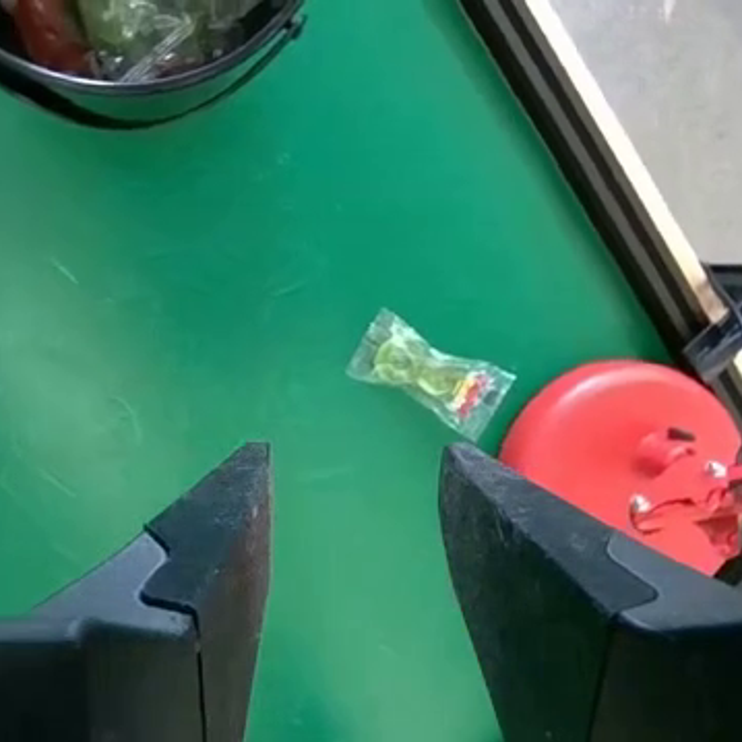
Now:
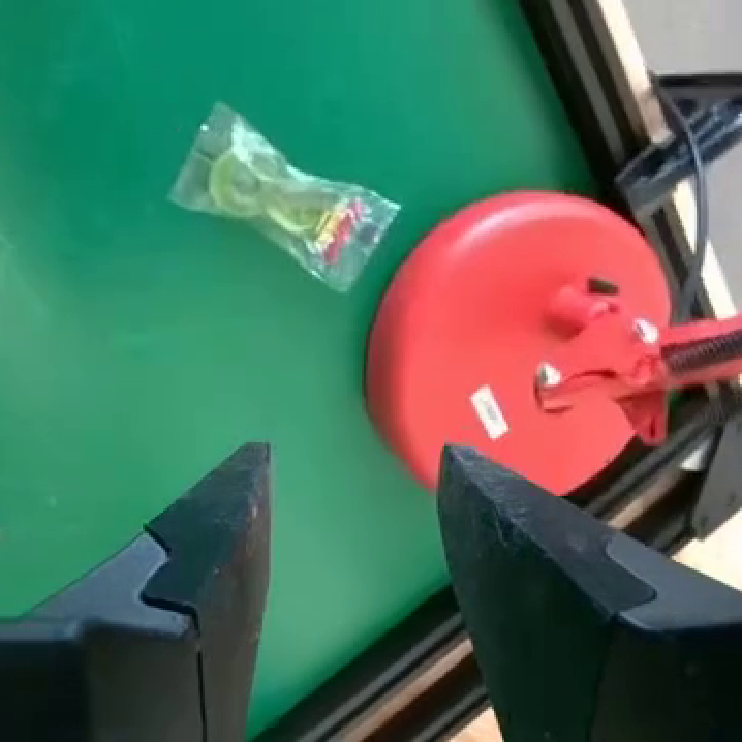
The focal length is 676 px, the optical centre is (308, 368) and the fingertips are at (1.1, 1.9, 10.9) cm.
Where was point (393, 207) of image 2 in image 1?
[510, 377]
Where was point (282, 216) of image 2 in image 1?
[426, 384]
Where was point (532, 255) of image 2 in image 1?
[619, 410]
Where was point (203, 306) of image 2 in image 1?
[366, 451]
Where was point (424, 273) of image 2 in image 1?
[534, 426]
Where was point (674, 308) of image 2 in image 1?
[740, 451]
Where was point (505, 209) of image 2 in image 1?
[595, 375]
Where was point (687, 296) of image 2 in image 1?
out of view
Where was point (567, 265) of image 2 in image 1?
[649, 418]
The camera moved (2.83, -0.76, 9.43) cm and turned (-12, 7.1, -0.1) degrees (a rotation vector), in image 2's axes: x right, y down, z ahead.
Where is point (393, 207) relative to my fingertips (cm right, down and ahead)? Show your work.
Match in image 1: (510, 377)
Lens distortion: small
Corrected for the turn = (510, 377) rotated by (12, -7.1, 0.1) degrees = (424, 236)
Shift in x = 424 - 393 = 31 px
Pixels from centre = 424 - 308 = 116 px
Depth = (focal length * move right - pixels from centre * move ahead) / shift = (676 * 2.83 - 116 * 9.43) / 31 = (1913.08 - 1093.88) / 31 = 819.2 / 31 = 26.4 cm
Right of the camera = (x - centre x) * depth / focal length = (393 - 308) * 26.4 / 676 = 3.3 cm
Down from the camera = (y - centre y) * depth / focal length = (207 - 368) * 26.4 / 676 = -6.3 cm
From the fingertips = (right, down, depth) - fingertips = (3.3, -6.3, 26.4) - (1.1, 1.9, 10.9) = (2.2, -8.2, 15.5) cm
If I closed now, would that point be between the fingertips? no
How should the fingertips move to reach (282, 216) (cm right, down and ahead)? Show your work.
Match in image 1: (426, 384)
Lens distortion: small
Corrected for the turn = (426, 384) rotated by (12, -7.1, 0.1) degrees = (342, 242)
Shift in x = 342 - 282 = 60 px
Pixels from centre = 342 - 308 = 34 px
Depth = (focal length * move right - pixels from centre * move ahead) / shift = (676 * 2.83 - 34 * 9.43) / 60 = (1913.08 - 320.62) / 60 = 1592.46 / 60 = 26.5 cm
Right of the camera = (x - centre x) * depth / focal length = (282 - 308) * 26.5 / 676 = -1.0 cm
Down from the camera = (y - centre y) * depth / focal length = (216 - 368) * 26.5 / 676 = -6.0 cm
From the fingertips = (right, down, depth) - fingertips = (-1.0, -6.0, 26.5) - (1.1, 1.9, 10.9) = (-2.1, -7.9, 15.6) cm
If I closed now, would that point be between the fingertips? no
